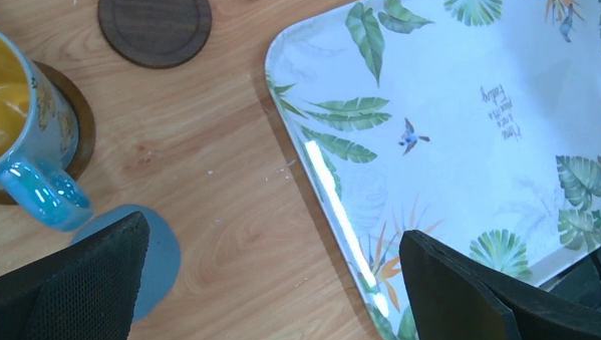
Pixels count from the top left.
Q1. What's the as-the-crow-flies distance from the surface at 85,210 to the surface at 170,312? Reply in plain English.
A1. roughly 12.4 centimeters

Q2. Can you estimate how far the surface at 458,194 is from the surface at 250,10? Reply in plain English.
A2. They're about 25.3 centimeters apart.

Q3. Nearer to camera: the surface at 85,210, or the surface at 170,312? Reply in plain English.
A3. The surface at 85,210 is nearer.

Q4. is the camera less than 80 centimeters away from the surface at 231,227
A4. Yes

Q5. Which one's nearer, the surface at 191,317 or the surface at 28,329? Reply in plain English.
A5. The surface at 28,329 is the nearer one.

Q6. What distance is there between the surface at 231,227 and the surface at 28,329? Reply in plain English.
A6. ~28.2 centimeters

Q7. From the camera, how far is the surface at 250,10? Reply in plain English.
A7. I'd estimate 37.7 centimeters.

